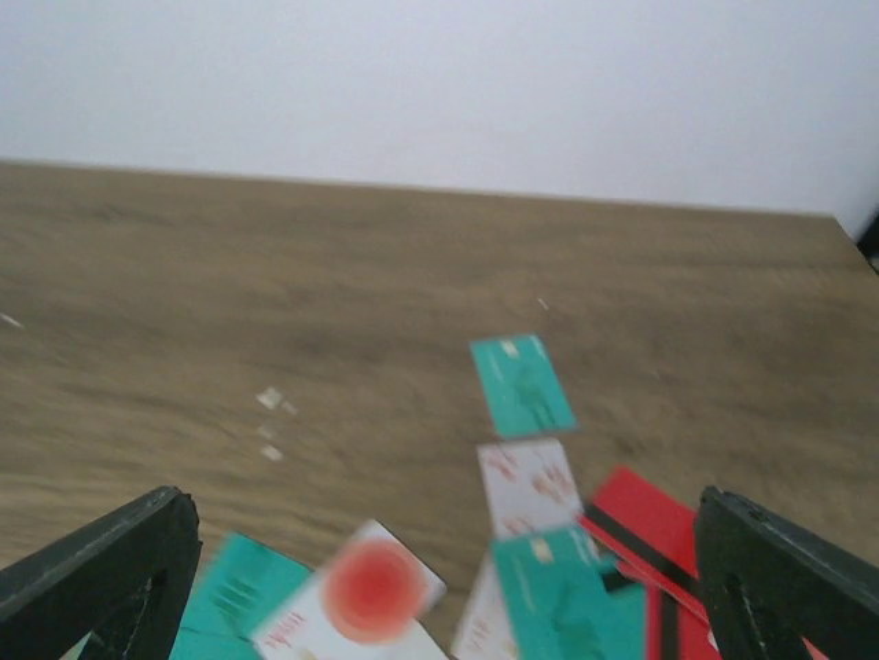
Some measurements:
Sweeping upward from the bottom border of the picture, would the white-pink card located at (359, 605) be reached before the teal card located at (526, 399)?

yes

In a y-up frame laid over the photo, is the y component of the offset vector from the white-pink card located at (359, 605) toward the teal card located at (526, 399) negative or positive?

positive

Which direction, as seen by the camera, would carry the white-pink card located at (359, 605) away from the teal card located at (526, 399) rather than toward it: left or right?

left

